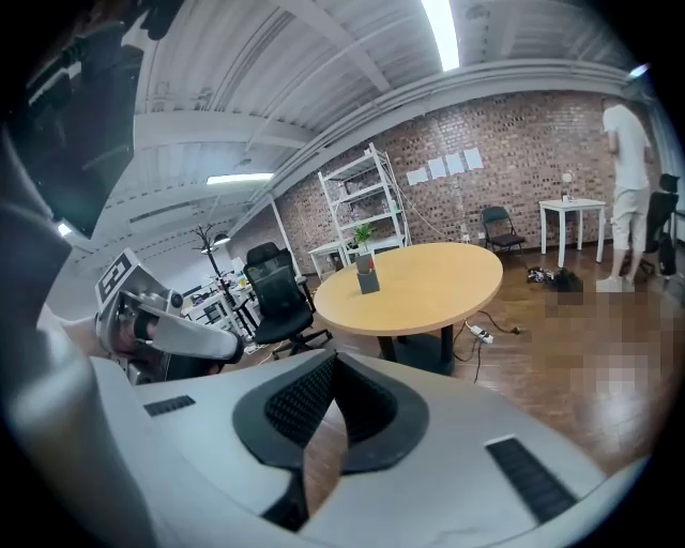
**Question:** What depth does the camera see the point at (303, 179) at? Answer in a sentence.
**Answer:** The estimated depth of the point at (303, 179) from the camera is 3.18 m.

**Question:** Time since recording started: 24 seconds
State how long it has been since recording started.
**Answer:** 24 seconds

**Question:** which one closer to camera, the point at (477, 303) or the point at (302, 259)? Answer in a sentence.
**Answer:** The point at (477, 303) and the point at (302, 259) differ in depth, and the closer of them is the point at (477, 303).

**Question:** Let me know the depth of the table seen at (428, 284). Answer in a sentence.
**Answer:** Relative to the camera, the table seen at (428, 284) sits at a depth of 0.58 m.

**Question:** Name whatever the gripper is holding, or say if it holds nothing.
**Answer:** Nothing; it's empty.

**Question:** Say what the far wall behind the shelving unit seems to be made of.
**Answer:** The far wall seems to be made of brick.

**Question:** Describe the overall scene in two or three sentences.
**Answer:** This is an indoor workspace with a brick wall, a wooden-looking floor and a white ceiling with bright strip lights. A round table with a small dark holder on it stands in the middle, with chairs, a white shelving unit and other tables around the room. A person in light clothing stands on the right, and the gripper is in the foreground.

